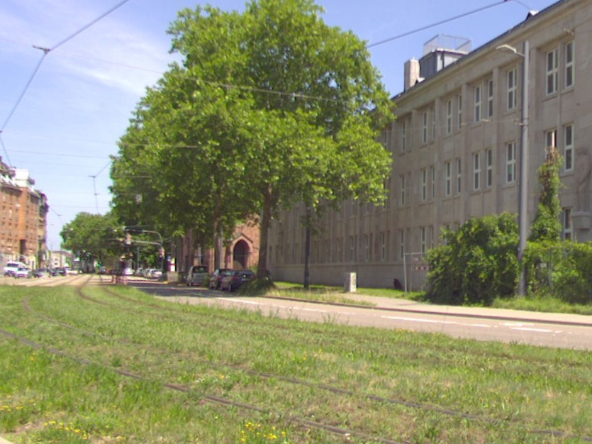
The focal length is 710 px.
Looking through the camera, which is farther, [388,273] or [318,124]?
[388,273]

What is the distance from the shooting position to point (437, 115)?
133 ft

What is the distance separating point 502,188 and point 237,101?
50.9 feet

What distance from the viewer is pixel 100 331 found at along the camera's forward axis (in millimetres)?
15504

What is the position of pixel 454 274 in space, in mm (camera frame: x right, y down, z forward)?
(5989, 1897, 25968)

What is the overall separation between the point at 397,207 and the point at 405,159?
3204 mm

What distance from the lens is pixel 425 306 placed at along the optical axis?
26.3 metres

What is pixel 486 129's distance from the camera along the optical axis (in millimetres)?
35554

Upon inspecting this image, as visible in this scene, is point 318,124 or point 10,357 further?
point 318,124

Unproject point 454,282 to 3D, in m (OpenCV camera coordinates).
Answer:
(6.04, 2.23, 26.16)

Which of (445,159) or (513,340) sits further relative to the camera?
(445,159)

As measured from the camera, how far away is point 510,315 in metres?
20.4

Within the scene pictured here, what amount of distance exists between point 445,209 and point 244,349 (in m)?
29.1

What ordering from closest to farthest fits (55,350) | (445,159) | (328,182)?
(55,350), (328,182), (445,159)

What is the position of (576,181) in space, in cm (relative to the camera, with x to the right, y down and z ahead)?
(1120, -160, 2699)

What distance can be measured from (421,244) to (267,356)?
108ft

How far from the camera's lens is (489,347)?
40.8ft

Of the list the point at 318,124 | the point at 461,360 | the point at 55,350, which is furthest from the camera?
the point at 318,124

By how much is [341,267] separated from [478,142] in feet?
72.2

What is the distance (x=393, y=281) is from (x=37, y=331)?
32717mm

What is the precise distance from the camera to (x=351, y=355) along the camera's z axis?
10.9 meters

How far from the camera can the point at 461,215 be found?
37144 millimetres

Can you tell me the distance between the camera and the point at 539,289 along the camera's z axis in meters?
23.2
